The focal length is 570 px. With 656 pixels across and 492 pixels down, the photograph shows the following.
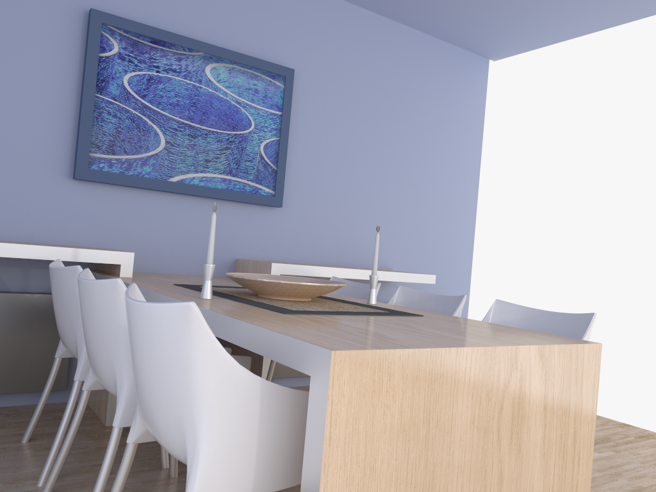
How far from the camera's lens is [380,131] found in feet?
13.8

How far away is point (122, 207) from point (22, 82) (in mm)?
794

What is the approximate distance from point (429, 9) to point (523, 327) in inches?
104

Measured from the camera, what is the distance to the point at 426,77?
14.6ft

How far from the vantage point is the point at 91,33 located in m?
2.99

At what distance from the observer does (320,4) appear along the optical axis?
3.87 meters

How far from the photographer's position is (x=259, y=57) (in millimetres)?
3624

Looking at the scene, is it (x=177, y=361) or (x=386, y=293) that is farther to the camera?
(x=386, y=293)

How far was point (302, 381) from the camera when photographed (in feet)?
12.8

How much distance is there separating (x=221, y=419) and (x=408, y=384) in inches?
16.4

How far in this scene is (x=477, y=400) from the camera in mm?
1410

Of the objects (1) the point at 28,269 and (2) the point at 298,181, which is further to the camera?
(2) the point at 298,181

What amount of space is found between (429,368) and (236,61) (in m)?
2.68

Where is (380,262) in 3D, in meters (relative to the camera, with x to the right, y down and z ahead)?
(0.39, 0.13, 4.25)

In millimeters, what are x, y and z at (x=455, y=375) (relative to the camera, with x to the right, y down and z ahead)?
(305, 311, 1361)

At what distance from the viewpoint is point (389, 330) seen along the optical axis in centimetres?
157

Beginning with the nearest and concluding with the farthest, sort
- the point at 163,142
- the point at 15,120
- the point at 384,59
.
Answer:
the point at 15,120 < the point at 163,142 < the point at 384,59

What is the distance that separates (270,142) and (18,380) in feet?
6.36

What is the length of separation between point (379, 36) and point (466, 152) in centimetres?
123

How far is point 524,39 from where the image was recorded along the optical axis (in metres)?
4.36

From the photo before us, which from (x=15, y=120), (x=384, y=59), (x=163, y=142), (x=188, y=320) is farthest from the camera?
(x=384, y=59)

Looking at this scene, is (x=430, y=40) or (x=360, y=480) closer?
(x=360, y=480)

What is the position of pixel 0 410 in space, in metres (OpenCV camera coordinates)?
(-1.62, 0.82, 2.82)
